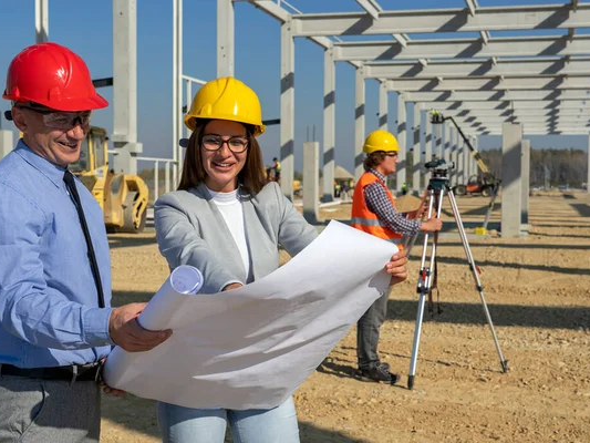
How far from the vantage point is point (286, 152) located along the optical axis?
17.5 meters

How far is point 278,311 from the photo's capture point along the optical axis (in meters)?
1.82

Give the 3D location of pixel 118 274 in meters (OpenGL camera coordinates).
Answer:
(-2.48, -0.74, -10.32)

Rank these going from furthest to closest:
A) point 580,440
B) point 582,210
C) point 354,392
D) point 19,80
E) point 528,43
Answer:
1. point 582,210
2. point 528,43
3. point 354,392
4. point 580,440
5. point 19,80

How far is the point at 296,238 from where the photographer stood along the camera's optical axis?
2.45m

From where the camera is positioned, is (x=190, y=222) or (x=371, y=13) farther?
(x=371, y=13)

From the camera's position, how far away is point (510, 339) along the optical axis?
6.64 metres

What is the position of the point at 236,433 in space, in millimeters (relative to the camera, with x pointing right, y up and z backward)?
(-177, -640, -2212)

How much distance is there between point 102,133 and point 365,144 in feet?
36.7

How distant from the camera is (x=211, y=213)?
2312mm

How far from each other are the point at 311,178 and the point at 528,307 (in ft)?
29.1

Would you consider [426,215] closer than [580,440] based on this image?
No

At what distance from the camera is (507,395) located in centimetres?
506

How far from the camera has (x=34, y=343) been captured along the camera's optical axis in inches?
66.4

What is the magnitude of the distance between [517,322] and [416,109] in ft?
88.3

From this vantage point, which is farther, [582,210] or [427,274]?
[582,210]

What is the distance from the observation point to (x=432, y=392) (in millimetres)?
5151

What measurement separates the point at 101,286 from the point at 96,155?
1393 cm

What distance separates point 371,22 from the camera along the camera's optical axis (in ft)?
50.8

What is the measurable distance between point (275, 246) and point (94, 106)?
0.72 metres

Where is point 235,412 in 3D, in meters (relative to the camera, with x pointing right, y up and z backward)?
(-0.18, -0.58, -2.21)

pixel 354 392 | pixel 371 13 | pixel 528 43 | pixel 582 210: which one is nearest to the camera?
pixel 354 392

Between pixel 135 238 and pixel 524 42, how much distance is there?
1044 centimetres
